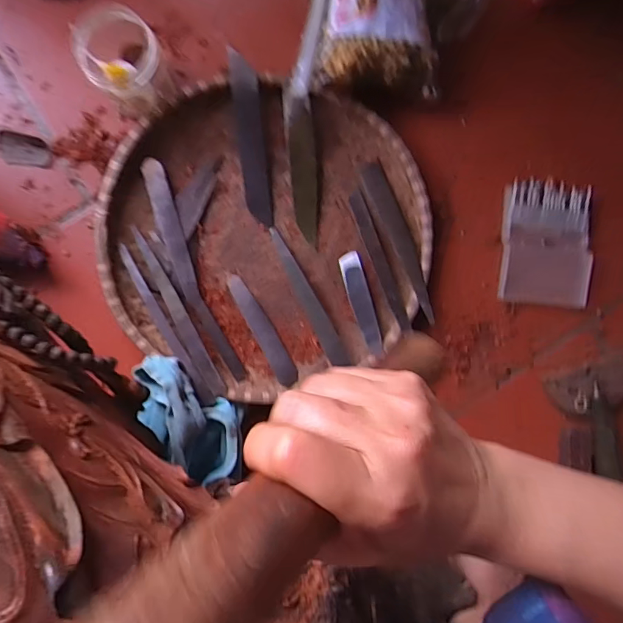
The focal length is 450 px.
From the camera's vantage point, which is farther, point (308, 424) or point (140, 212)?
point (140, 212)

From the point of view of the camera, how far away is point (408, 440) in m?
0.169

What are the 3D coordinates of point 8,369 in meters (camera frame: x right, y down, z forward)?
(-0.180, 0.035, 0.267)

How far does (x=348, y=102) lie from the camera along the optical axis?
1.596 ft

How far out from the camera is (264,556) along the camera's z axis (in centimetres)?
13.4

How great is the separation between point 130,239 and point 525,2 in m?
0.512

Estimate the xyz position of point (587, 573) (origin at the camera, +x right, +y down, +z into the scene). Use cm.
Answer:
(12.4, 11.8, 20.5)

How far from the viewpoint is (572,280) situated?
1.673 ft

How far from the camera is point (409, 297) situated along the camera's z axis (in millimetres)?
485

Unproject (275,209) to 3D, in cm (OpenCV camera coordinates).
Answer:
(-3.9, -11.1, 49.4)

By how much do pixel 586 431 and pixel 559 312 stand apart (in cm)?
13.0

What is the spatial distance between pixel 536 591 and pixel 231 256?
1.262ft

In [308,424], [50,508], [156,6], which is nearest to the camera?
[308,424]

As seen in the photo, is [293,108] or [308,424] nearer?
[308,424]

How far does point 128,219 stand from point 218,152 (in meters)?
0.120

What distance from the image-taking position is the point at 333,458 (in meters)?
0.157

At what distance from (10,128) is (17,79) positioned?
55 millimetres

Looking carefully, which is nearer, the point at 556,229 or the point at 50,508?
the point at 50,508

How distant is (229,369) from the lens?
47.4 cm

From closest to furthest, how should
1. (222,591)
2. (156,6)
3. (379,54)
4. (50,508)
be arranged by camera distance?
1. (222,591)
2. (50,508)
3. (379,54)
4. (156,6)

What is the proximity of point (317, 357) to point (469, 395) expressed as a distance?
0.176m

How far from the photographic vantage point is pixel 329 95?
48.3 centimetres

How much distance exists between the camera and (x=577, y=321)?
51.6 centimetres
